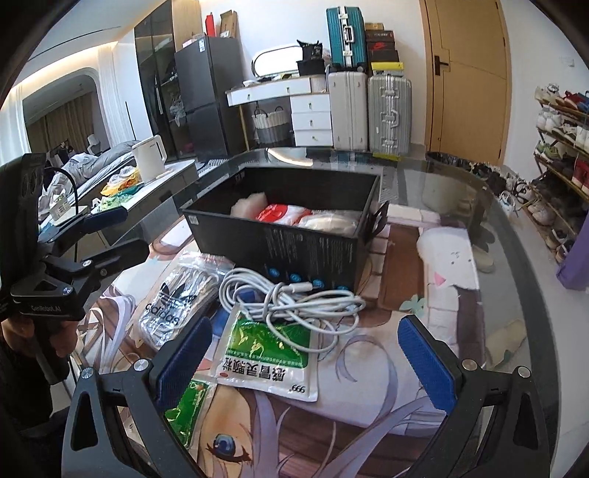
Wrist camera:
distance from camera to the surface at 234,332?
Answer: 0.16 metres
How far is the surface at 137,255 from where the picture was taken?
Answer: 0.13 metres
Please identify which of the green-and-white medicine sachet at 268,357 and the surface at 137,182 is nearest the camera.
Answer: the green-and-white medicine sachet at 268,357
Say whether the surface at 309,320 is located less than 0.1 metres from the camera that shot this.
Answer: no
